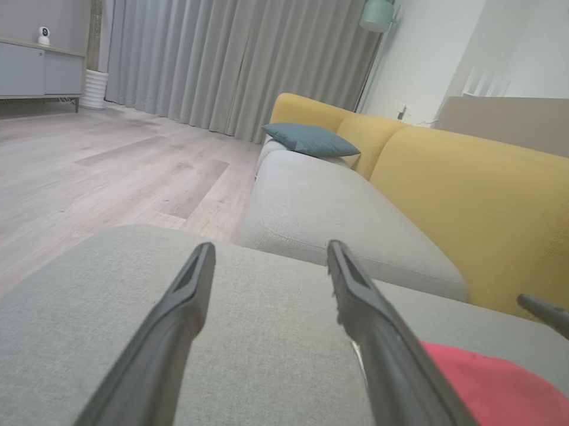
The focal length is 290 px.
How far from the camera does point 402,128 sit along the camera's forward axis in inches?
66.10

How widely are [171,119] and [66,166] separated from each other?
7.841 ft

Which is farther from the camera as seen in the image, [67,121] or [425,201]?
[67,121]

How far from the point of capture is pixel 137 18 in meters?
3.234

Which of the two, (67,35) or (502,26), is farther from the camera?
(67,35)

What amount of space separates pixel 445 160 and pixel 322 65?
113.46 inches

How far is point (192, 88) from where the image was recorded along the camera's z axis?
351.1 cm

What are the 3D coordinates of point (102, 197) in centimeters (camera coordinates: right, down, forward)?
(-80.1, -6.8, 123.2)

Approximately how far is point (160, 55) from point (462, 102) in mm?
3239

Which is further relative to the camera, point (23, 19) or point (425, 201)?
point (23, 19)

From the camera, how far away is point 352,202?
3.040 ft

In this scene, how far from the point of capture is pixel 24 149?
146.4 cm

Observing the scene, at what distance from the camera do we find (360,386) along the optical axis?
0.882 feet

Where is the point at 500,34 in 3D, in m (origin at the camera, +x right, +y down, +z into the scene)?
(1.202, -0.996, 1.652)

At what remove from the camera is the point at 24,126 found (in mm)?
1791

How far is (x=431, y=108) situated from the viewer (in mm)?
1870

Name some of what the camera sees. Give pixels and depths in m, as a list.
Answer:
- blue pillow [311, 139]: 1.719 m

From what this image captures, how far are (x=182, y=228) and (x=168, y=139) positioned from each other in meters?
1.687
